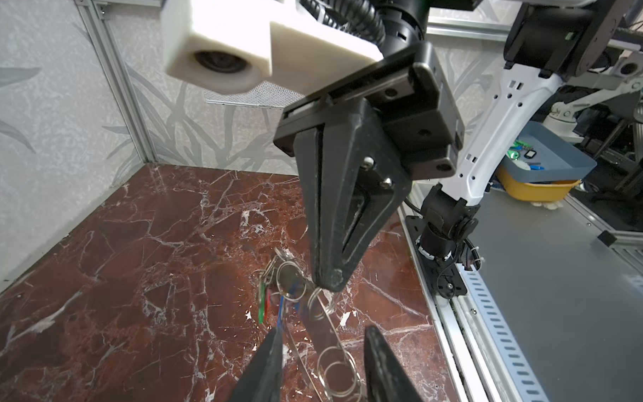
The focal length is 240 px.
the spot at pixel [317, 52] depth estimate (cm): 10
the spot at pixel [558, 140] depth (from camera) (cm): 70
depth at the spot at pixel [132, 262] (cm): 45
the spot at pixel [229, 226] distance to camera (cm): 53
